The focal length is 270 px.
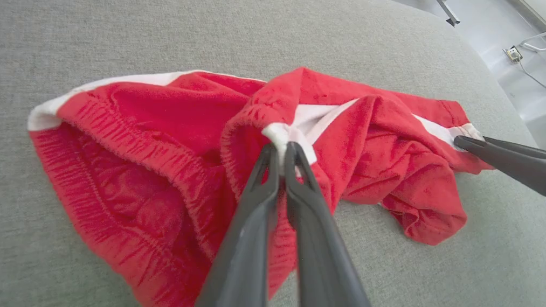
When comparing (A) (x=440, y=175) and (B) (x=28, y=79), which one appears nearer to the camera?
(B) (x=28, y=79)

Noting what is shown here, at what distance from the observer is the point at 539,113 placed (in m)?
1.544

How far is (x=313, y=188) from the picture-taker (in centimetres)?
8.7

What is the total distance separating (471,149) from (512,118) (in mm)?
260

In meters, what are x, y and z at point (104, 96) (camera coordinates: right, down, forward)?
(-0.082, -0.028, 0.126)

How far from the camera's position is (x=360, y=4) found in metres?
0.338

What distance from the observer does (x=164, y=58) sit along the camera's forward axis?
173mm

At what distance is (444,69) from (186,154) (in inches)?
14.91

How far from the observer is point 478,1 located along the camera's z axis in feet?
6.398

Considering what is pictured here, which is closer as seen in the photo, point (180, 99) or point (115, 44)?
point (180, 99)

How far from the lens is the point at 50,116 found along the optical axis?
0.120m

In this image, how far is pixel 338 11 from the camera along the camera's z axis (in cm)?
30.0

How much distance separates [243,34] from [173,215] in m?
0.158

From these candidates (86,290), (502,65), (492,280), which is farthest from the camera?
(502,65)

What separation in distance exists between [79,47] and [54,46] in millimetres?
13

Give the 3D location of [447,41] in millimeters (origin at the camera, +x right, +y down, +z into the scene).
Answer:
(286, -184, 414)

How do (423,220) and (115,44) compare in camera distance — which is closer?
(115,44)

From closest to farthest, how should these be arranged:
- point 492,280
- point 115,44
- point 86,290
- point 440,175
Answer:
point 86,290 → point 115,44 → point 440,175 → point 492,280

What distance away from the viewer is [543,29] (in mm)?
2304

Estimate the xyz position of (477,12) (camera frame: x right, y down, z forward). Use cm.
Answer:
(150.8, -104.1, 182.0)

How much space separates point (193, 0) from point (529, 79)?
7.745ft

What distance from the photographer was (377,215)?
0.656 feet
